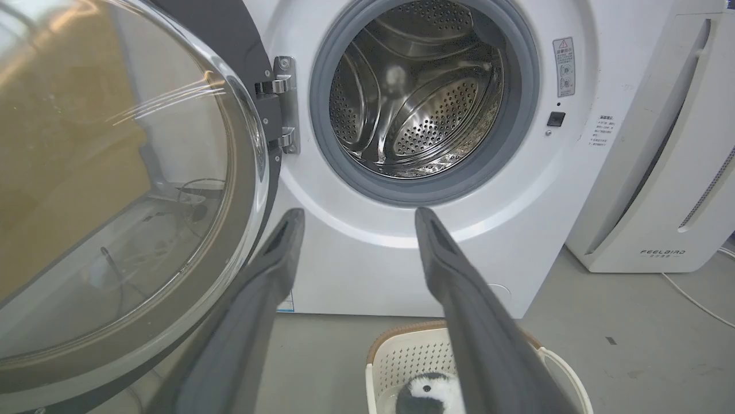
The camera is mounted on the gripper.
Q: Depth-wise, the spot at pixel (659, 62) or the spot at pixel (506, 217): which comes first?
A: the spot at pixel (506, 217)
Q: Depth-wise, the spot at pixel (541, 112) or the washing machine near (367, 271): which comes first?
A: the spot at pixel (541, 112)
Q: please estimate depth for the cream basket near (395, 356)
Give it in inches.
A: about 19.1 in
Q: Give me the range from the camera to the spot at pixel (317, 214). Give it in inches.
A: about 19.5 in
Q: The washing machine near (367, 271) from the cream basket near (395, 356), distance? Give it in inches.
A: about 6.2 in
Q: how far away is the spot at pixel (577, 154) from the camera in this shot
Give it in inches.
A: about 16.9 in
Q: How far is the spot at pixel (407, 346) from where the picture was taken? Give it in inches.
A: about 19.2 in
Q: Tell me how far into the scene the spot at pixel (506, 32) sits, measured from the camera. Give it in inches.
A: about 14.2 in
